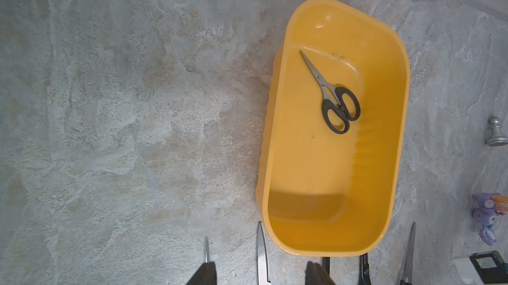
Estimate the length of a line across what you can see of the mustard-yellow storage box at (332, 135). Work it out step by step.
Real size ≈ 24.2 cm
Edges: (316, 256), (351, 7)
Size in pixels = √((351 - 316)² + (256 - 7)²) = 251 px
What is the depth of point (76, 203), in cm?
18.9
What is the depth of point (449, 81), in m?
0.341
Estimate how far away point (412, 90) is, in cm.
31.5
